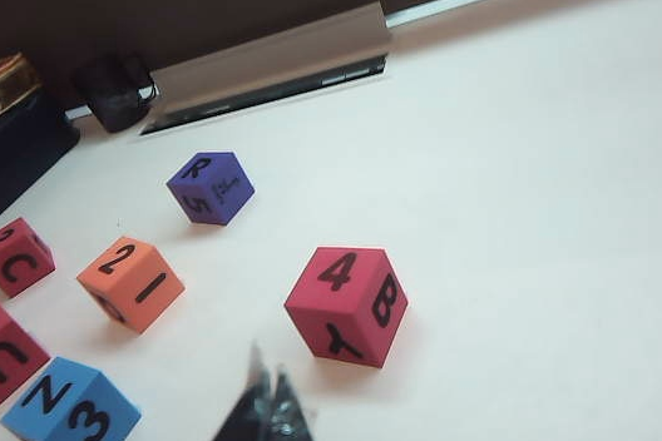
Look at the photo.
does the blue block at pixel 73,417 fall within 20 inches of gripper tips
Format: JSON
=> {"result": true}
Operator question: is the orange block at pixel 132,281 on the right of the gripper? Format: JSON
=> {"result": false}
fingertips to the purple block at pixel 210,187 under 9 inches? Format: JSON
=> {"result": false}
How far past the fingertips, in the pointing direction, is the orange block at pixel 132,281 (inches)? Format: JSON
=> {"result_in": 10.5}
